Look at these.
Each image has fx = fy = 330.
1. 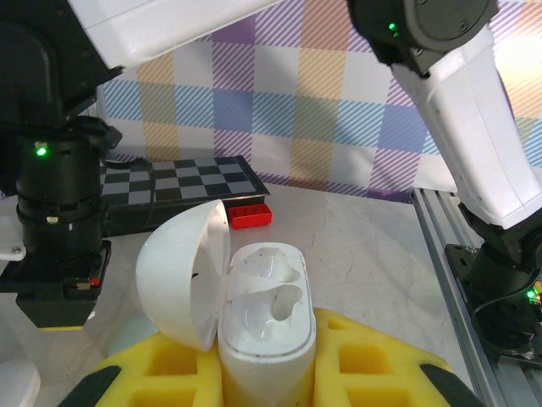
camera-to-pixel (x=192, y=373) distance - 0.071 m.
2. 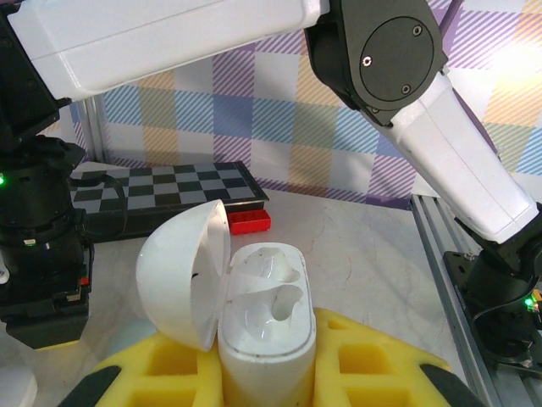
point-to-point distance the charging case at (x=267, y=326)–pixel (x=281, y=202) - 0.563 m.
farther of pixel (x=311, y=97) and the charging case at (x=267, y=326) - Pixel (x=311, y=97).
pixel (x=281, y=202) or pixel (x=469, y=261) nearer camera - Pixel (x=469, y=261).
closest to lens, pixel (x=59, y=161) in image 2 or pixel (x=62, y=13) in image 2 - Pixel (x=62, y=13) in image 2.
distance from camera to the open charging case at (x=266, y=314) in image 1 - 0.071 m.
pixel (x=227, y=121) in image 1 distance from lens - 0.723 m.
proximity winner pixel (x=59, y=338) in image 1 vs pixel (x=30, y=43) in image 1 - Pixel (x=30, y=43) in image 1.
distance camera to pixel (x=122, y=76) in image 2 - 0.206 m.
